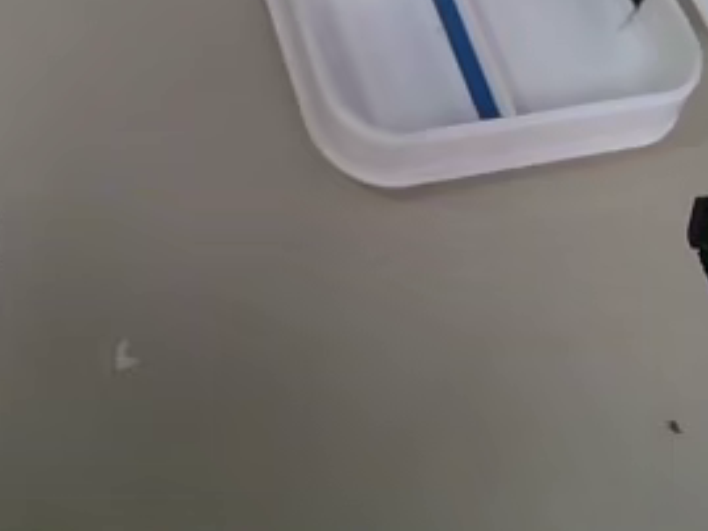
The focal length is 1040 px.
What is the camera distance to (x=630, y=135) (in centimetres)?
22.5

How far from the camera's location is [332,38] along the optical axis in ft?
0.764

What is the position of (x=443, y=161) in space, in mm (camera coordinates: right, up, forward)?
(18, 22, 215)

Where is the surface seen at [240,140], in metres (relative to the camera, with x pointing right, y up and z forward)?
(-0.024, 0.026, 0.216)

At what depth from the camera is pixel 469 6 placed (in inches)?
9.49

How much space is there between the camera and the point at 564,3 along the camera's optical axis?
9.64 inches

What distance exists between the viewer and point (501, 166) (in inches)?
8.62

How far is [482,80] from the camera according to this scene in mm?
233

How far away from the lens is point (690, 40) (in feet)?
0.780

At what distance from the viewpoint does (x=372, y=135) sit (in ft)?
0.690

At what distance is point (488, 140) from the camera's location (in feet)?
0.697
